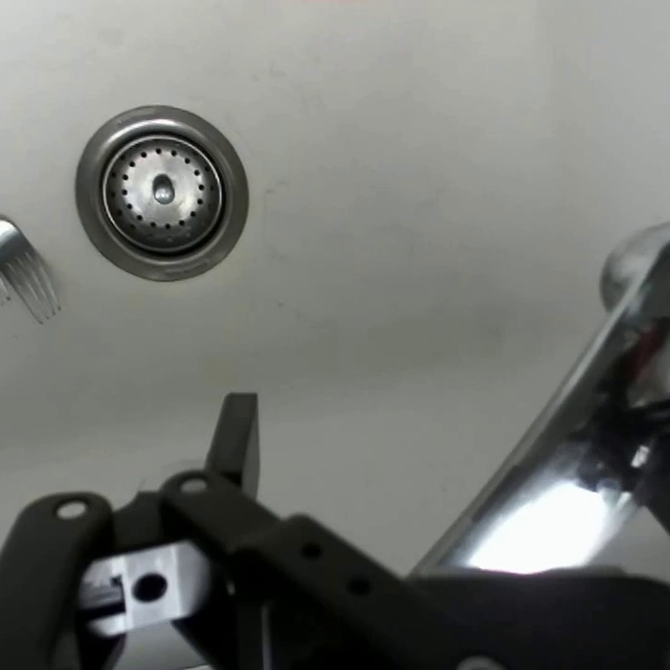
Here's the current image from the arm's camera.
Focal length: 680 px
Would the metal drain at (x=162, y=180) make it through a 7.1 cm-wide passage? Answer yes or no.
no

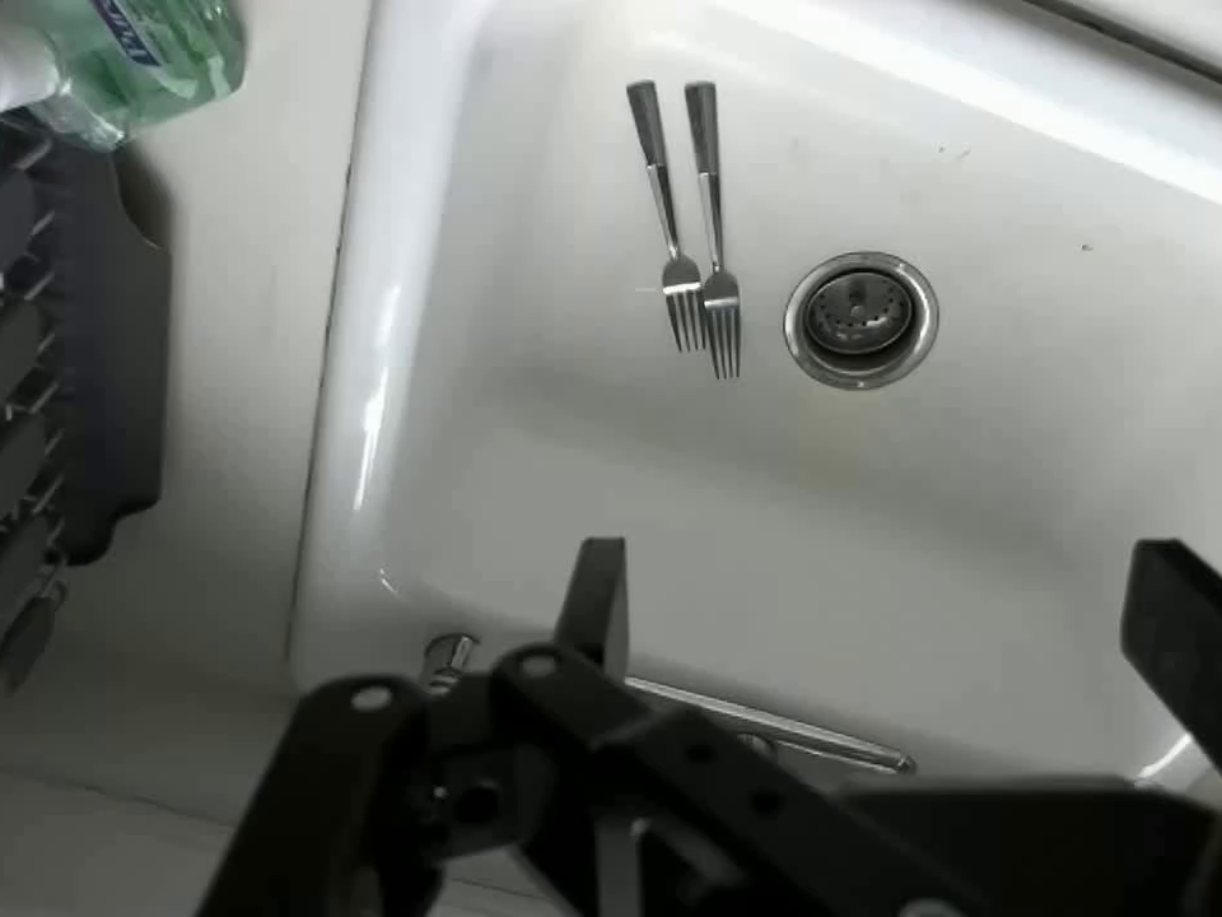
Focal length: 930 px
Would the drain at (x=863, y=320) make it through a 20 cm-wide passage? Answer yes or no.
yes

